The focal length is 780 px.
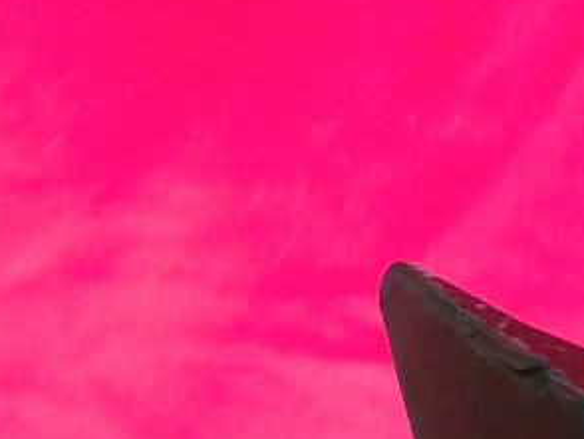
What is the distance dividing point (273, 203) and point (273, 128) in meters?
0.027

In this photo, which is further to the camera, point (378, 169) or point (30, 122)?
point (378, 169)

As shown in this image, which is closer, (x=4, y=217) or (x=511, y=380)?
(x=511, y=380)

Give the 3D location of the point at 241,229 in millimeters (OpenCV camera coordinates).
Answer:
(-18, 3, 271)

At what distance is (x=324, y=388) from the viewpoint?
30.0 centimetres

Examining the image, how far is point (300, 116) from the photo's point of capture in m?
0.261

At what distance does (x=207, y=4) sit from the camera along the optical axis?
0.242 m

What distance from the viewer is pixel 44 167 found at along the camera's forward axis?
251 millimetres

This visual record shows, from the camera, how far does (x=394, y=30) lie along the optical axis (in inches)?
10.09

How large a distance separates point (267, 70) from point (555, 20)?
0.095 m

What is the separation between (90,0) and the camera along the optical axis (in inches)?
9.25

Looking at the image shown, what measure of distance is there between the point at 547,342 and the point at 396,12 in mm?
166

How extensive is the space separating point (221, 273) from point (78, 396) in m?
0.072

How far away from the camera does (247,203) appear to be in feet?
0.879

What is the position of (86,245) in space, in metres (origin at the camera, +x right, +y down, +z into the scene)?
(-0.071, 0.009, 0.263)

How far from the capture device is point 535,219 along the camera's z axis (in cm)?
28.9

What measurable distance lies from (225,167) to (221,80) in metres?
0.030

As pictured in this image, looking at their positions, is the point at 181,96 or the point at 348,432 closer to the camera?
the point at 181,96

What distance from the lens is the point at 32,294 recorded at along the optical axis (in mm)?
266

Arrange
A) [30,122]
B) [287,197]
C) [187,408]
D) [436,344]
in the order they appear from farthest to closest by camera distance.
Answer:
[187,408]
[287,197]
[30,122]
[436,344]

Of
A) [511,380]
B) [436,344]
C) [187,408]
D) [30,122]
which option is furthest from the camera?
[187,408]

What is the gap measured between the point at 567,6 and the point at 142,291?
0.171m

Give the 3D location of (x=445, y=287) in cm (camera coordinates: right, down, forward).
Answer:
(2.5, 1.1, 13.5)
